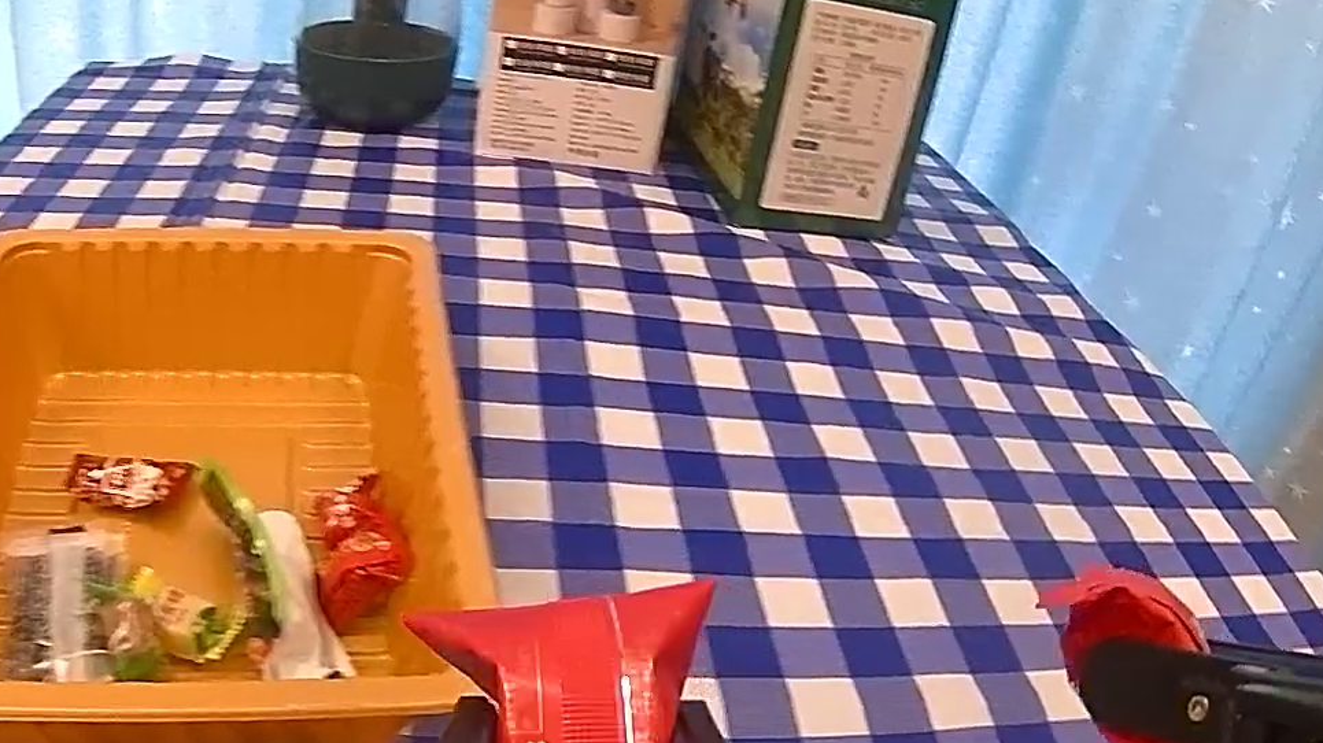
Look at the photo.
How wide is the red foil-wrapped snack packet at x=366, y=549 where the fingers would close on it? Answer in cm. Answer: Looks like 3 centimetres.
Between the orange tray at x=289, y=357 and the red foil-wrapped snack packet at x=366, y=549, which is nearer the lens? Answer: The nearer one is the red foil-wrapped snack packet.
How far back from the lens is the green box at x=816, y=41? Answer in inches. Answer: Around 24 inches.
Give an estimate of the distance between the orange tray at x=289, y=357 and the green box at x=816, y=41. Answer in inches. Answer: Straight line: 15 inches.
